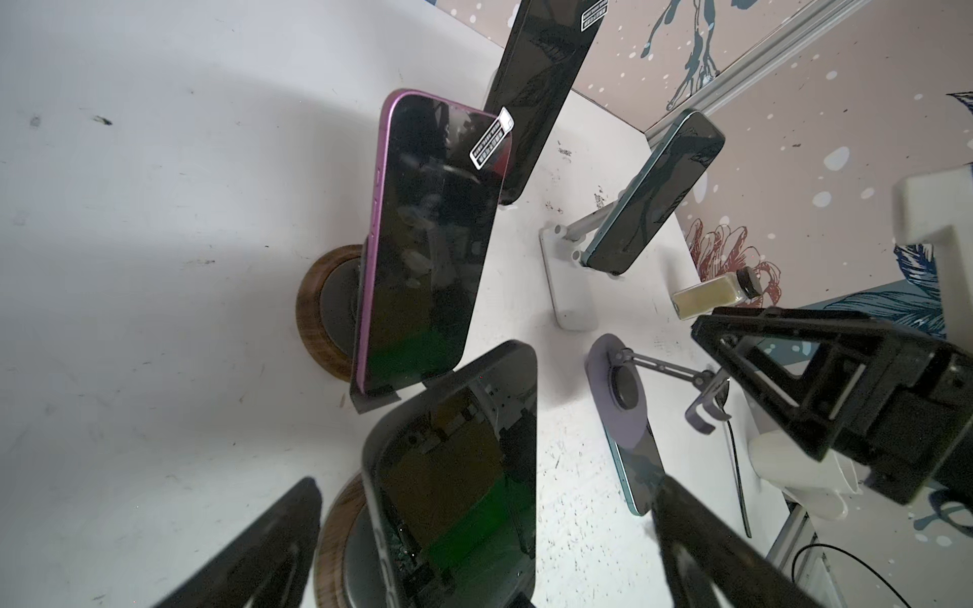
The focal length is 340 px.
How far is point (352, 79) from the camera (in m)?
0.300
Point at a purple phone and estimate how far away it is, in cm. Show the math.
Pixel: (437, 195)
Endpoints: (414, 383), (449, 101)
Apparent size = sqrt((449 - 414)^2 + (383 - 101)^2) = 284 px
True size: about 14.2 cm
Distance = focal length * true size / apparent size = 340 * 14.2 / 284 = 17.0 cm
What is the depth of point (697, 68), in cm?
65.4
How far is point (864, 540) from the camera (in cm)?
53.3
